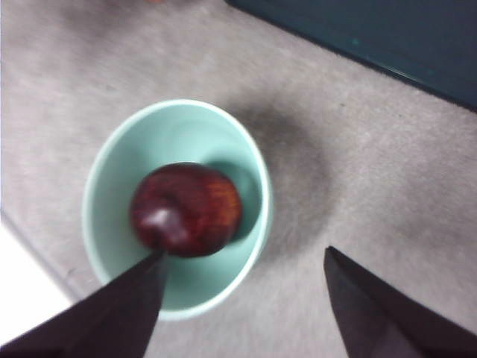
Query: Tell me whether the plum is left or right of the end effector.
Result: left
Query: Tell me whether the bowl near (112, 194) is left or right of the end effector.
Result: left
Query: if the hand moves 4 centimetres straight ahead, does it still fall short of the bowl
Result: yes
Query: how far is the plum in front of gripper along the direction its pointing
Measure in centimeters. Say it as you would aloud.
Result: six centimetres
